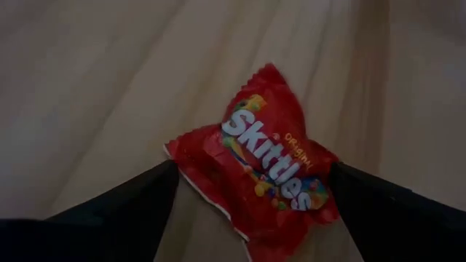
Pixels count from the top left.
Is the pinched red packet near (253, 164) left or right of the gripper, and by how much in centimetres? Leave out the unit. Count right as positive.
-0.2
